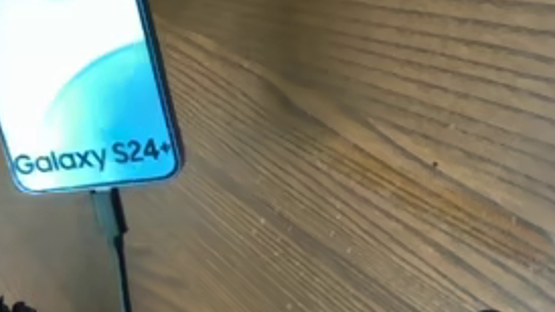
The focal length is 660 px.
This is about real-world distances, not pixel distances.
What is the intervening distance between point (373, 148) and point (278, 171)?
0.07m

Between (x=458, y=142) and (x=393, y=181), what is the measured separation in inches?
1.55

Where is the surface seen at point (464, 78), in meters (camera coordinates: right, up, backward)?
(0.077, 0.032, -0.270)

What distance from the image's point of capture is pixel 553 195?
0.822ft

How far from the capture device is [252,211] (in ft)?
1.26

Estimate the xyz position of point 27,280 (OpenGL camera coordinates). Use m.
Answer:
(-0.255, -0.126, -0.673)

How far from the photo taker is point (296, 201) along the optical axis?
0.36m

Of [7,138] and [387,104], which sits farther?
[387,104]

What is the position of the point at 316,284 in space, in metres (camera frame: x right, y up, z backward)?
(0.020, -0.067, -0.352)

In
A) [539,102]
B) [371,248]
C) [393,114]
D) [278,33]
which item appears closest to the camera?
[539,102]

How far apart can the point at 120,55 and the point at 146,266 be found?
26.7cm

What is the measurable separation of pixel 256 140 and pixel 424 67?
4.75 inches

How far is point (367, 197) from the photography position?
1.045 feet

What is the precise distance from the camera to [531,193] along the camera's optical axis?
25.6cm

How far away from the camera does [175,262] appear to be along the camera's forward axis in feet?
1.49

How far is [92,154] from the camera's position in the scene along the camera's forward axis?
26.1 cm

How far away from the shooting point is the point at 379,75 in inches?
11.94

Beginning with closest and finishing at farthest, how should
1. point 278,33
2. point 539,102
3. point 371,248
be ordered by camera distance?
point 539,102
point 371,248
point 278,33

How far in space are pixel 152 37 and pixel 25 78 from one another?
0.183 ft

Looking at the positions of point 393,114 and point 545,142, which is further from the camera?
point 393,114

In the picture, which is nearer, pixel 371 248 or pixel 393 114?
pixel 393 114

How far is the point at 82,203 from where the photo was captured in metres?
0.55

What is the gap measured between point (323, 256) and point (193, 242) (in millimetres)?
118
